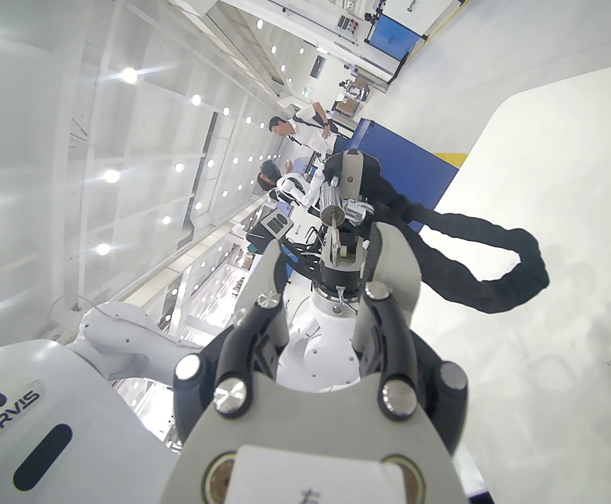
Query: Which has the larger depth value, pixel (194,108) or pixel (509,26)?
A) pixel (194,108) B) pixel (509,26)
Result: A
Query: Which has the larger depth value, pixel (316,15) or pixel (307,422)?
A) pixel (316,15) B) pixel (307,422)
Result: A
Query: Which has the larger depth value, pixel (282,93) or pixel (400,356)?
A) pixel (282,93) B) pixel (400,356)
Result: A
